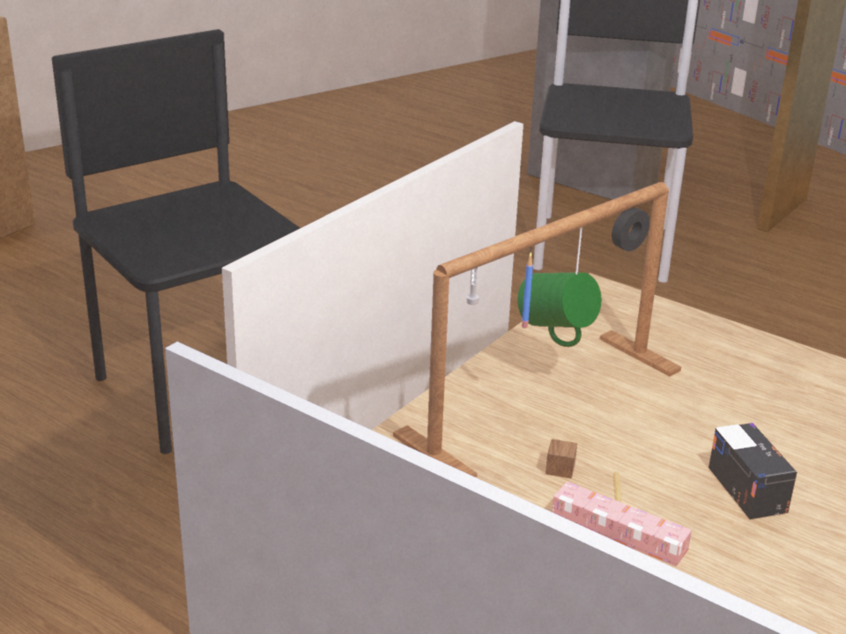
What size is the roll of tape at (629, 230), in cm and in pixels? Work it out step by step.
Actual span ≈ 6.7 cm
Opposite edges: (621, 247), (640, 209)
Span in the image = sqrt((640 - 621)^2 + (247 - 209)^2) = 42 px
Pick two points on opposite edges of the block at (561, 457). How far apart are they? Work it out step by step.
Actual span ≈ 5.1 cm
Opposite edges: (558, 475), (564, 441)
Span in the image = sqrt((564 - 558)^2 + (475 - 441)^2) = 35 px
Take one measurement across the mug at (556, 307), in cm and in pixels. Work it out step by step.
Actual span ≈ 10.9 cm
Opposite edges: (530, 305), (598, 311)
Span in the image = sqrt((598 - 530)^2 + (311 - 305)^2) = 68 px
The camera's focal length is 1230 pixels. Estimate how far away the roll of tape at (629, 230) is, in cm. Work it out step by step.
Distance = focal length * actual span / span in the image = 1230 * 6.7 / 42 = 196.2 cm
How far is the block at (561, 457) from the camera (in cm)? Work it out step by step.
Distance = focal length * actual span / span in the image = 1230 * 5.1 / 35 = 179.2 cm
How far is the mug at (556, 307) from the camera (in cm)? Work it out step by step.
Distance = focal length * actual span / span in the image = 1230 * 10.9 / 68 = 197.2 cm
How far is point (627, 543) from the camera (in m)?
1.710
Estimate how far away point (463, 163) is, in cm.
227.0
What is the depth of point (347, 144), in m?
4.621
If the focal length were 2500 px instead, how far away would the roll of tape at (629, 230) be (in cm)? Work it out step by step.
Distance = focal length * actual span / span in the image = 2500 * 6.7 / 42 = 398.8 cm
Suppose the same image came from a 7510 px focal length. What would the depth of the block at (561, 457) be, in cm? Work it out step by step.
Distance = focal length * actual span / span in the image = 7510 * 5.1 / 35 = 1094.3 cm
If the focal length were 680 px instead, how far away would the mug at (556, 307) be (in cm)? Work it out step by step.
Distance = focal length * actual span / span in the image = 680 * 10.9 / 68 = 109.0 cm
